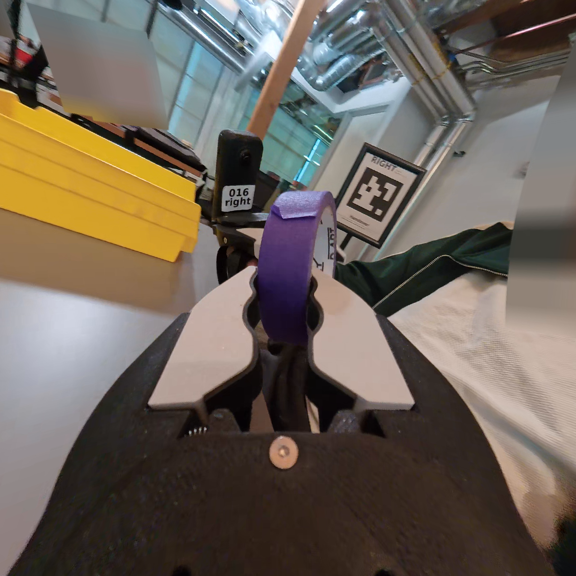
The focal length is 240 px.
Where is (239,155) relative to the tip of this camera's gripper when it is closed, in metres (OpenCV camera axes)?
(-0.048, -0.126, 0.102)

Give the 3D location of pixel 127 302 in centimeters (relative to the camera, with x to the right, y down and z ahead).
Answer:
(-16.7, 1.6, 25.3)

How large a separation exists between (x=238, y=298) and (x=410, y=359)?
0.218 ft

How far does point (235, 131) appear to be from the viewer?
0.794 ft

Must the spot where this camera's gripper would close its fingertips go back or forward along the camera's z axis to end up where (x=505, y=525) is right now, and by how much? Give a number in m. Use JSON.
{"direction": "back", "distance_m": 0.101}

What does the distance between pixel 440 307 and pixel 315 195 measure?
0.296 meters

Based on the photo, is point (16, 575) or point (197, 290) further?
point (197, 290)

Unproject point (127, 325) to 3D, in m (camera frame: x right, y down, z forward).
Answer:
(-0.150, 0.035, 0.227)

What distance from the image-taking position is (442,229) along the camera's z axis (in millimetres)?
2510

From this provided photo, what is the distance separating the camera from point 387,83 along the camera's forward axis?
3.012 metres

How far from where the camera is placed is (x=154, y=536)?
0.131 feet

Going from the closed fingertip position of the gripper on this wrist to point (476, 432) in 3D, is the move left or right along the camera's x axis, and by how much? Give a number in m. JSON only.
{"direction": "right", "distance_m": 0.046}

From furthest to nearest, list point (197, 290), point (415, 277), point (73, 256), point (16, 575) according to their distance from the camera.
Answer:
point (415, 277), point (197, 290), point (73, 256), point (16, 575)

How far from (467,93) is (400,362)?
3.396 m

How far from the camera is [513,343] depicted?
265 mm

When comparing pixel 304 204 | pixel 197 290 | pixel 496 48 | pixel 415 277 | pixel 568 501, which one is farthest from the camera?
pixel 496 48

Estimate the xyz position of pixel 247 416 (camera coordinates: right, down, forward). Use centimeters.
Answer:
(-3.4, 10.9, 20.5)

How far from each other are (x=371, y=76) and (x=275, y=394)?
440.3cm

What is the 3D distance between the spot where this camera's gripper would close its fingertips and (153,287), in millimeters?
225

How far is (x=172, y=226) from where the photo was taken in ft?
1.136

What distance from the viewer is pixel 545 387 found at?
0.229 meters

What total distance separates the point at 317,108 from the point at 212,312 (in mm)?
5535

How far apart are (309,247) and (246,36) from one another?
18.298 feet

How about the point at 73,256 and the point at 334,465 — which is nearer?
the point at 334,465

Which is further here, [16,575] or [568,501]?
[568,501]

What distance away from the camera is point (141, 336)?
0.731ft

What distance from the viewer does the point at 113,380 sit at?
176mm
